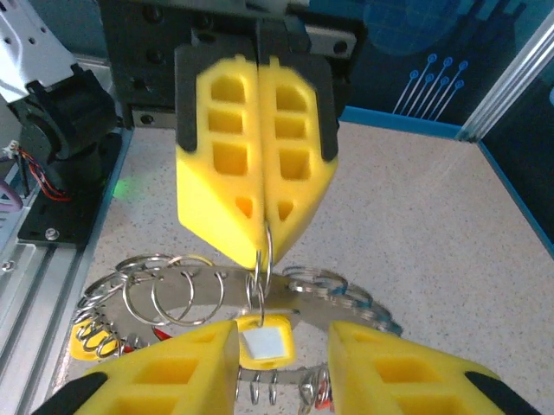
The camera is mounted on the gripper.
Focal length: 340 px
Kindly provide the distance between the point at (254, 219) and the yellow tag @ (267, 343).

About 4 centimetres.

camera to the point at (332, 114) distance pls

About 11 centimetres.

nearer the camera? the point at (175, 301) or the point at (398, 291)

The point at (175, 301).

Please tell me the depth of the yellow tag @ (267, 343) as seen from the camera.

About 11 centimetres.

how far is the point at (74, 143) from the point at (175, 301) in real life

About 30 centimetres.

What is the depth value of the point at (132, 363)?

About 7 centimetres.

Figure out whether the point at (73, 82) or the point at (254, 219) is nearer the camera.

The point at (254, 219).

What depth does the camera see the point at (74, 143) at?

About 34 centimetres.

